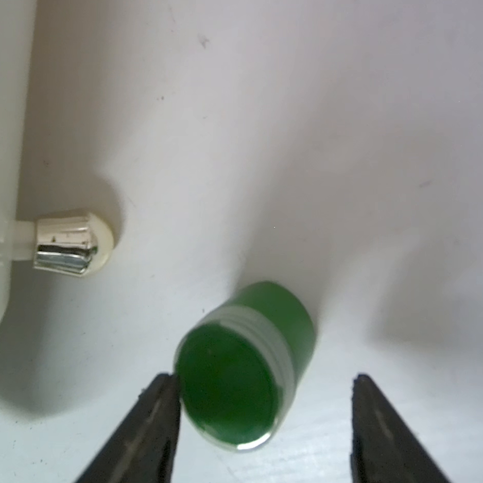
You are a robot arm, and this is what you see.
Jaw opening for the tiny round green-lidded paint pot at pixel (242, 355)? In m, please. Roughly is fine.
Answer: It's about 0.03m across.
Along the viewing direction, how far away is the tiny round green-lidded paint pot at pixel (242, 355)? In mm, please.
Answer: Roughly 89mm from the viewpoint.
